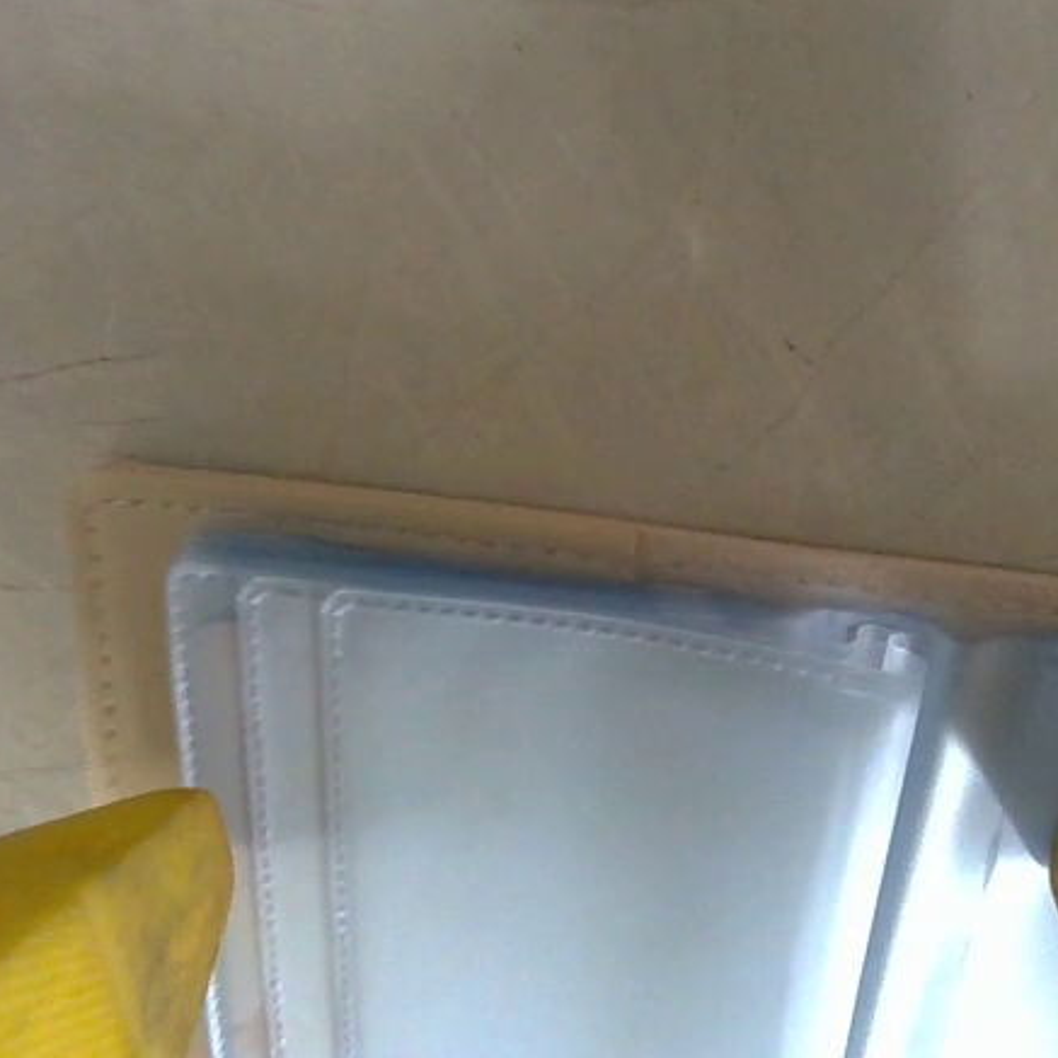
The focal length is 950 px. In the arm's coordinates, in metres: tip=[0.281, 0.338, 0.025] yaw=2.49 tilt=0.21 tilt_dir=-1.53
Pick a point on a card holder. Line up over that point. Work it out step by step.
Card holder: at (635, 814)
Going straight down, the gripper lands at: (647, 790)
Offset right in the picture ≈ -0.003 m
Offset up in the picture ≈ -0.003 m
Picture right, in the arm's axes = (cos(yaw), sin(yaw)) = (cos(2.49), sin(2.49)) = (-0.795, 0.606)
Picture up, in the arm's axes = (-sin(yaw), cos(yaw)) = (-0.606, -0.795)
Move = offset right * picture right + offset up * picture up = -0.003 * (-0.795, 0.606) + (-0.003) * (-0.606, -0.795) = (0.004, 0.001) m
Goal = tip + move = (0.281, 0.338) + (0.004, 0.001) = (0.285, 0.339) m
Length of the move = sqrt(0.004^2 + 0.001^2) = 0.004 m
Lined up already (within 0.02 m)? 0.004 < 0.02, so yes
